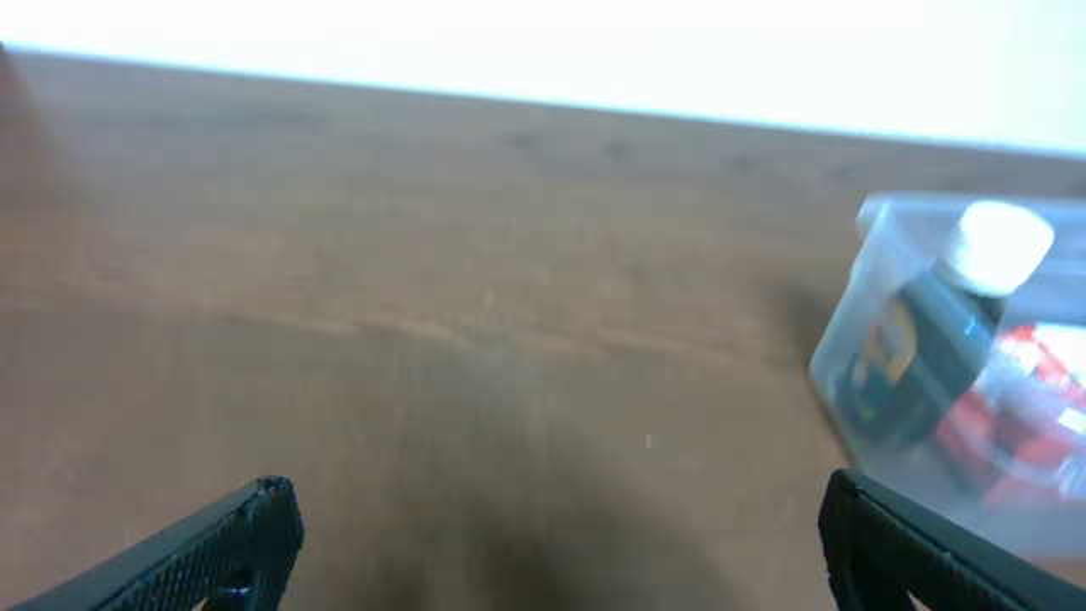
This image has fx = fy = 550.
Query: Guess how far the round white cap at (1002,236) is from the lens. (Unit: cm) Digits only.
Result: 20.5
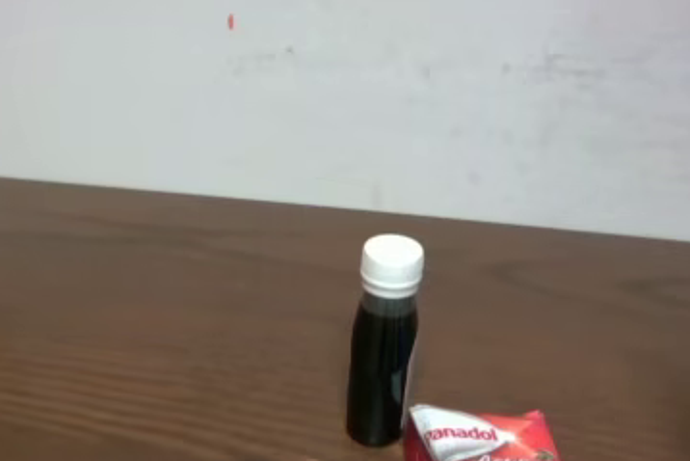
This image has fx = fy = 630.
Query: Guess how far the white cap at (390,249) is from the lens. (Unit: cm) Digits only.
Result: 30.2
